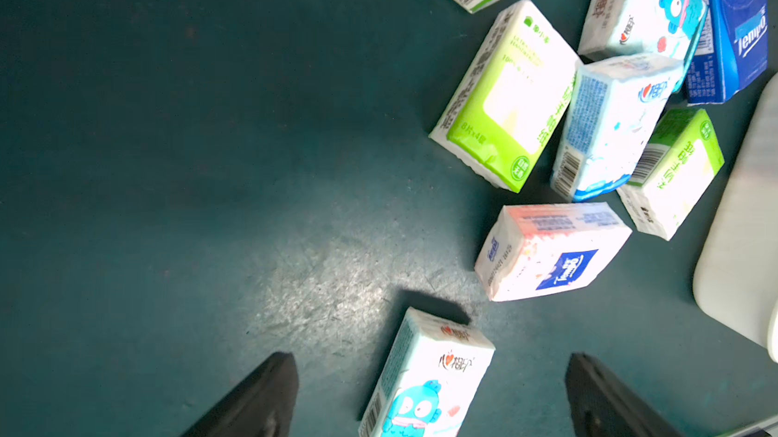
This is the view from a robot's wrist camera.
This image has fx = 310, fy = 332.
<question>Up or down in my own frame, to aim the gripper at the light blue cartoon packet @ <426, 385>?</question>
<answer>down</answer>
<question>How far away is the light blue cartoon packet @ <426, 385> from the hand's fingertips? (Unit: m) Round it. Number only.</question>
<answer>0.08</answer>
